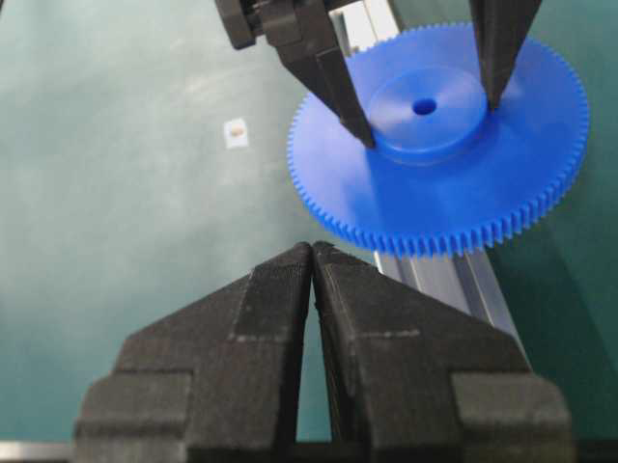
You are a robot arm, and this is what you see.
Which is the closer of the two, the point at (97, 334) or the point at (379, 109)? The point at (379, 109)
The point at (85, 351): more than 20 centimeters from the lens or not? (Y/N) Y
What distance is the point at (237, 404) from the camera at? 7.9 centimeters
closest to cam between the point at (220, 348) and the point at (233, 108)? The point at (220, 348)
